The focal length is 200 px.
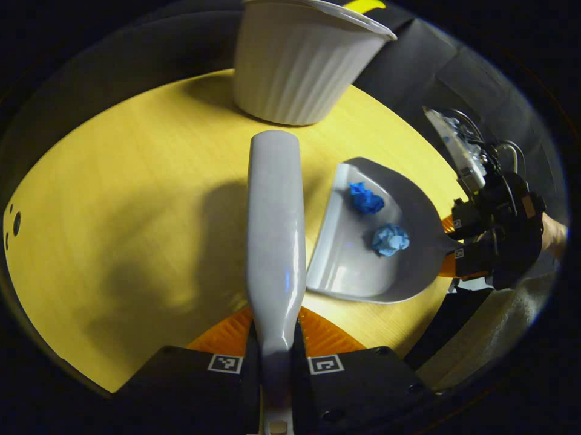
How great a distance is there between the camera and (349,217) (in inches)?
9.47

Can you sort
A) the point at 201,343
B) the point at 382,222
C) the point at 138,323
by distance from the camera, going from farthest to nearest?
the point at 382,222 > the point at 138,323 > the point at 201,343

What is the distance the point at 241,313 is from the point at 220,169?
20.2 cm

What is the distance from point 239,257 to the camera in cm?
20.6

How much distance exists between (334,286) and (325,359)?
0.151 m

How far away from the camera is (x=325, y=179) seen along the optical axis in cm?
26.6

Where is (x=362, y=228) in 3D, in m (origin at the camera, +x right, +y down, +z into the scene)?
(0.095, 0.015, 0.242)

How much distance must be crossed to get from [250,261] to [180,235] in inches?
5.65

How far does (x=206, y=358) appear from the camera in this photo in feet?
0.191

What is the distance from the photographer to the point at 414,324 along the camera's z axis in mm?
215

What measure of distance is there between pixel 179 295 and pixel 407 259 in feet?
0.985

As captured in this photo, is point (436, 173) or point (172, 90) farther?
point (436, 173)

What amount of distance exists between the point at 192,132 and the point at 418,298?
1.505 feet

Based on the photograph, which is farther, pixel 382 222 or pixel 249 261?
pixel 382 222

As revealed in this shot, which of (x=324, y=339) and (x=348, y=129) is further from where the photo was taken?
(x=348, y=129)

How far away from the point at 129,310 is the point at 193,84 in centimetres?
46.3

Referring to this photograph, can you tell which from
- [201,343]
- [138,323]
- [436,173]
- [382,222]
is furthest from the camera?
[436,173]

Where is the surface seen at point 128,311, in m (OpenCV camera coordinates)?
(-0.194, 0.130, 0.145)

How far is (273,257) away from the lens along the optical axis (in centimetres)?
10.1

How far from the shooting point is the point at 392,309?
8.45 inches

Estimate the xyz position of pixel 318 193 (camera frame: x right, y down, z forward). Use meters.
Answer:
(0.037, -0.036, 0.256)

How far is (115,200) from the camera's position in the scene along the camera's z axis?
0.183m

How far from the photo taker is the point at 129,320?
14.0cm
